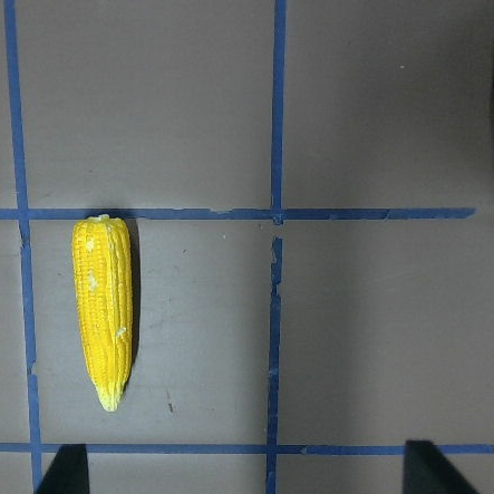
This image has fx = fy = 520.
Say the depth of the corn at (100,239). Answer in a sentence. It's 39.0 cm away.
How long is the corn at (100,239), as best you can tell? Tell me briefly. close to 16.1 cm
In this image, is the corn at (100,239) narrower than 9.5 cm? Yep
